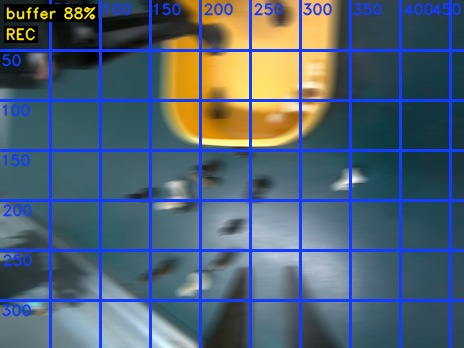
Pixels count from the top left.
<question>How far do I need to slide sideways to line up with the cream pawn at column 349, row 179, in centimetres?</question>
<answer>right: 8.9</answer>
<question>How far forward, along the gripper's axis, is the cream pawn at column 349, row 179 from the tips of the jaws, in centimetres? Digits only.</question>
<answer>11.3</answer>
